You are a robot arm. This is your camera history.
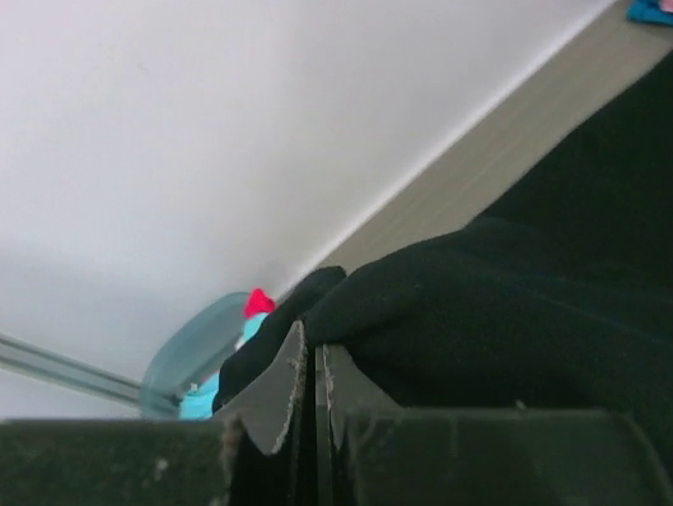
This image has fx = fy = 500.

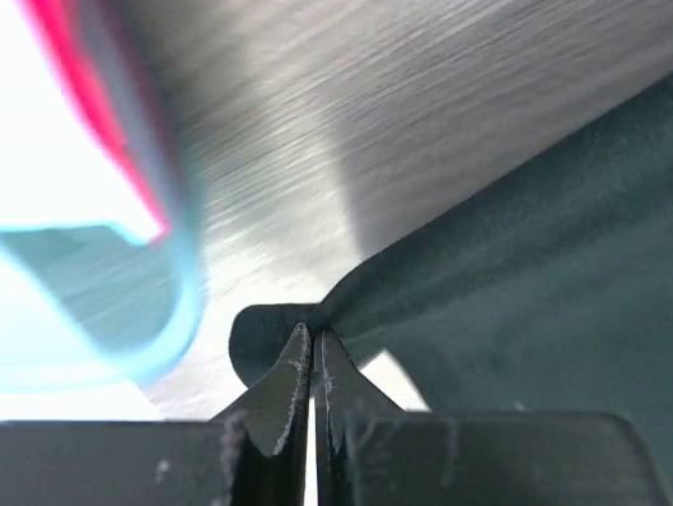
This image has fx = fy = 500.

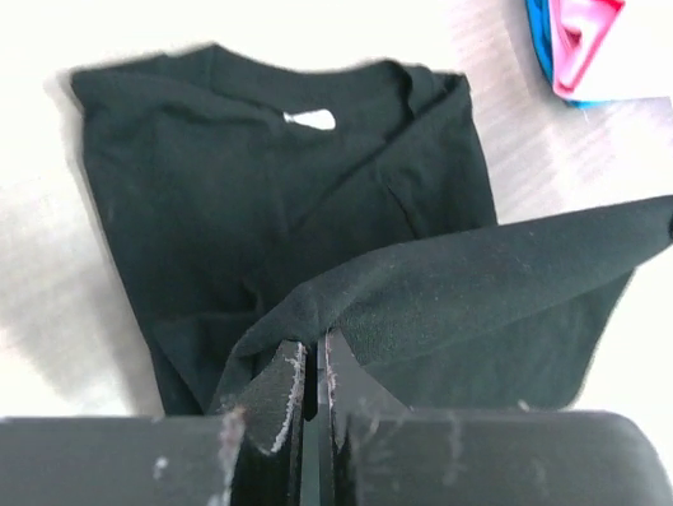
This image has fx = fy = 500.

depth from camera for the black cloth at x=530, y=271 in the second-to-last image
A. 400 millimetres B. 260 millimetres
B. 260 millimetres
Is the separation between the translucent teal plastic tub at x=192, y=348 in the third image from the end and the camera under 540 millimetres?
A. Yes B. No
B. No
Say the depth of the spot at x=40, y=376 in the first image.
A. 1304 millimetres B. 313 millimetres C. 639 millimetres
C. 639 millimetres
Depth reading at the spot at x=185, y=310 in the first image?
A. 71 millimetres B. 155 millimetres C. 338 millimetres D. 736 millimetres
D. 736 millimetres
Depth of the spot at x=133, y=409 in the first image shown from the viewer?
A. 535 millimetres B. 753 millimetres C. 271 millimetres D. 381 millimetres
B. 753 millimetres
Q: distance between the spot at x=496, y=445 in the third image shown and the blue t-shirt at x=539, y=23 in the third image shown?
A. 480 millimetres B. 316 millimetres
A. 480 millimetres
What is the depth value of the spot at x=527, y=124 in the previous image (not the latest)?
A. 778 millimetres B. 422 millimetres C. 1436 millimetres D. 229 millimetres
D. 229 millimetres
